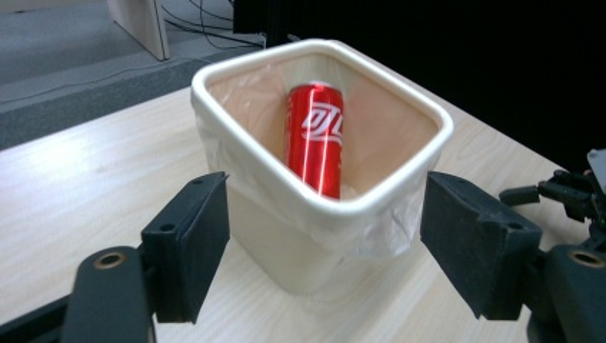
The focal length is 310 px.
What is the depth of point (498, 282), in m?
0.068
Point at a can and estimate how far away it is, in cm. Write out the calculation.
Location: (316, 146)
Edges: (289, 141), (340, 141)
Size in the image = 340 - 289 = 51 px
Actual size ≈ 4.7 cm
Depth = focal length · actual size / size in the image = 310 · 4.7 / 51 = 28.6 cm
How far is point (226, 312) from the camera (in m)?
0.261
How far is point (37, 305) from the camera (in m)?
0.242
